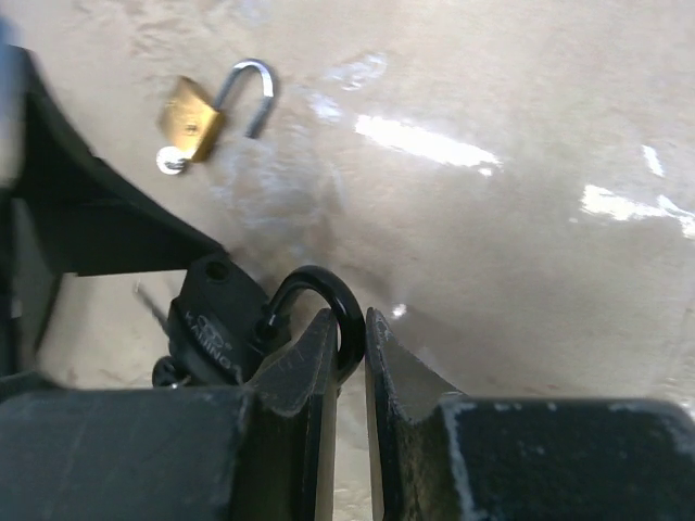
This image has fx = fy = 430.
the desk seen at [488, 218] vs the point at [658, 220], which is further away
the desk seen at [488, 218]
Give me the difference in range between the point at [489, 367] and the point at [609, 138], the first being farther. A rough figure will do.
22 millimeters
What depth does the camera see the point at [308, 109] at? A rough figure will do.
196 millimeters
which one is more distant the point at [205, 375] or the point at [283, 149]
the point at [283, 149]
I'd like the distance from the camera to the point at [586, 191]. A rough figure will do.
139 millimeters
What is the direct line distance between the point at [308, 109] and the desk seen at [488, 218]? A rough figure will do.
98 millimeters
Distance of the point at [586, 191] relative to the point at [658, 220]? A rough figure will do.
22 millimeters
